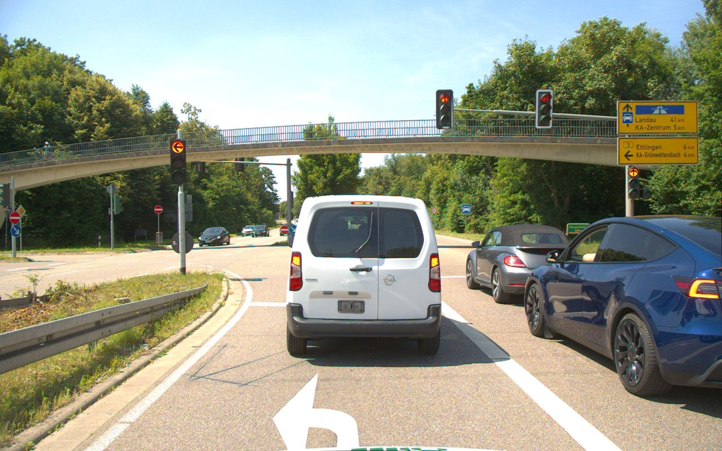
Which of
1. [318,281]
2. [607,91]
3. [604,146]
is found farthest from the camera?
[607,91]

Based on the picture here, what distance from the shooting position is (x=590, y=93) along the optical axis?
38.2 metres

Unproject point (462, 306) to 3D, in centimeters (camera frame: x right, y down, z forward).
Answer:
(176, 147, 1113)

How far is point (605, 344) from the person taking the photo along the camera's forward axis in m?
6.42

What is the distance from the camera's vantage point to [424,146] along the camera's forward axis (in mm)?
36868

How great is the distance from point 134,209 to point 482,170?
35.8m

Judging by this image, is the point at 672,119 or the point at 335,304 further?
the point at 672,119

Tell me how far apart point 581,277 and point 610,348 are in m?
1.02

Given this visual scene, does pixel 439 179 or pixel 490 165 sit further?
pixel 439 179

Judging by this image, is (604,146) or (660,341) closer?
(660,341)

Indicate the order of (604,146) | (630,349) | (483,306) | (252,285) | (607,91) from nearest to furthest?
(630,349) < (483,306) < (252,285) < (604,146) < (607,91)

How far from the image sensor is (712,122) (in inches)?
1030

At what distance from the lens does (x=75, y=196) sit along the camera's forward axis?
50852mm

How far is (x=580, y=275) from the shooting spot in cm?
708

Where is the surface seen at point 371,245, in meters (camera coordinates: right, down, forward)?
(0.05, 0.25, 6.59)

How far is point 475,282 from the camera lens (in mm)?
14246

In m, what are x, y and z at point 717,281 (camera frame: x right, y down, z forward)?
(2.81, 0.45, 4.85)

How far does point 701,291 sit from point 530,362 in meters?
2.27

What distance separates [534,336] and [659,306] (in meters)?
3.11

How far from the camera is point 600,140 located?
33328mm

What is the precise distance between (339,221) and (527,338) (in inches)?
115

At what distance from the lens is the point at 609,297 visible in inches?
243

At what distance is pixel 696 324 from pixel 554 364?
190 centimetres
